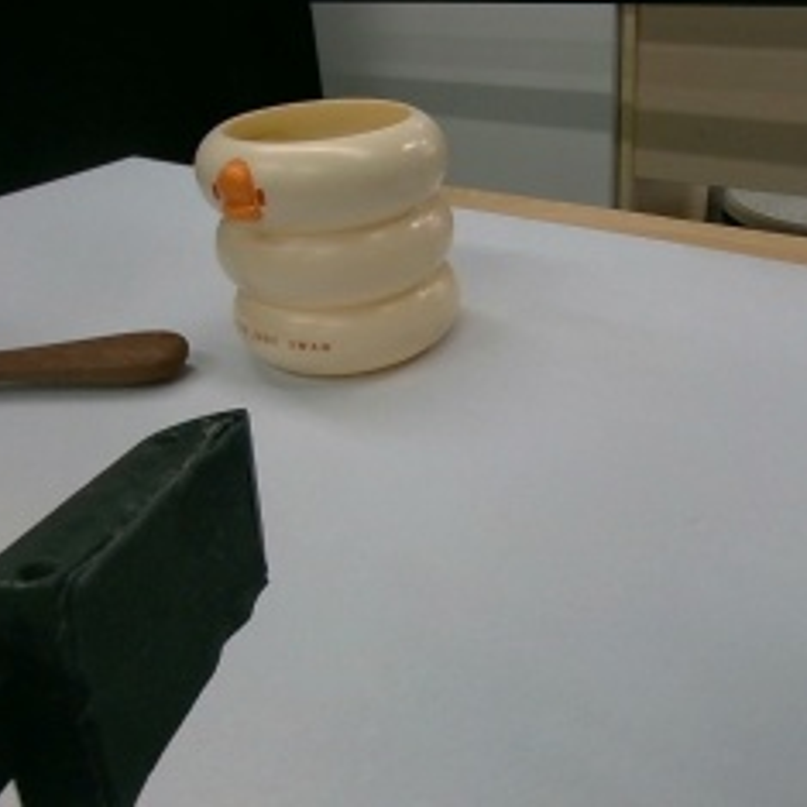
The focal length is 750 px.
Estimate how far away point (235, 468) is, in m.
0.087
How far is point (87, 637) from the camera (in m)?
0.061
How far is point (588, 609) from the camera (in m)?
0.210
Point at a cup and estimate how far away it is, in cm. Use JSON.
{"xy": [317, 169], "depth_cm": 27.1}
